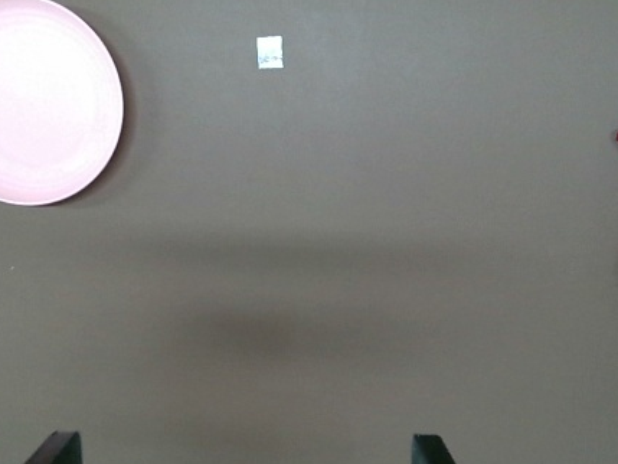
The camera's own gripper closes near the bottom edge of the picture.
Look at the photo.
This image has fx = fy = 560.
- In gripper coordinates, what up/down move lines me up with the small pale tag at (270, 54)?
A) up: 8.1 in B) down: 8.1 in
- A
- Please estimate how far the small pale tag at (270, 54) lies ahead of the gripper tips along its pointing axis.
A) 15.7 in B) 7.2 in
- A
